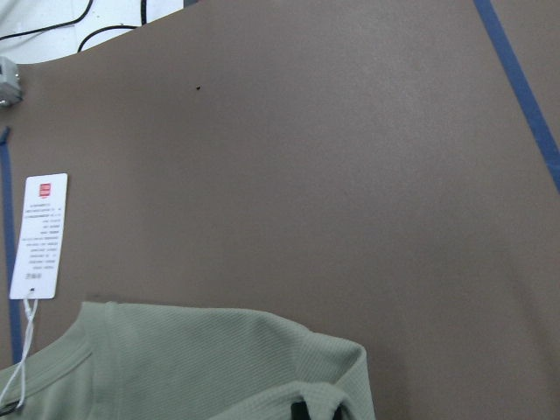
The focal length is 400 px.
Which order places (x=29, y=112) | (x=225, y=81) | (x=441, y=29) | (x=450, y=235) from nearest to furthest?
(x=450, y=235) → (x=441, y=29) → (x=225, y=81) → (x=29, y=112)

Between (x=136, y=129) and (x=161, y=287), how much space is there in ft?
0.43

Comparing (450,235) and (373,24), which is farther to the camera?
(373,24)

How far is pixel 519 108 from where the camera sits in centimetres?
26.4

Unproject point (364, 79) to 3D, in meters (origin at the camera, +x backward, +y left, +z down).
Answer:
(-0.293, -0.060, -0.094)

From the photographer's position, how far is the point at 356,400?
0.21 meters

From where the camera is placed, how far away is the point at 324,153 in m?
0.29

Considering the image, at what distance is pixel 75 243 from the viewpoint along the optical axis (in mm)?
317

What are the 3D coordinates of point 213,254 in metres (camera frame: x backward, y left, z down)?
(-0.289, 0.048, 0.033)

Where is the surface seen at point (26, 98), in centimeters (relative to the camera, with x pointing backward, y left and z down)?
(-36.1, 22.8, -9.9)

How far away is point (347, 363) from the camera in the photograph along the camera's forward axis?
0.25 meters

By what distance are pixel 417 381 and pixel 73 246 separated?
267 millimetres

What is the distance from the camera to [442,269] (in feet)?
0.83

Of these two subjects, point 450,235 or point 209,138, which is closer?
point 450,235

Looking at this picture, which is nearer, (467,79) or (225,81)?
(467,79)

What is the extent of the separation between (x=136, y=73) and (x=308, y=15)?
150 millimetres

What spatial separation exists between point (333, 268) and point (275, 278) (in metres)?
0.04

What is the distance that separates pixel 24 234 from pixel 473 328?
34.0cm

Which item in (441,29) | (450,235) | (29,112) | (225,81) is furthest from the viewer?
(29,112)

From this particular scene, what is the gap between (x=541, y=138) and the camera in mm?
256

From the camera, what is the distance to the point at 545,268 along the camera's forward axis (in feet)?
0.79

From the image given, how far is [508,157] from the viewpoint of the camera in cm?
25.8
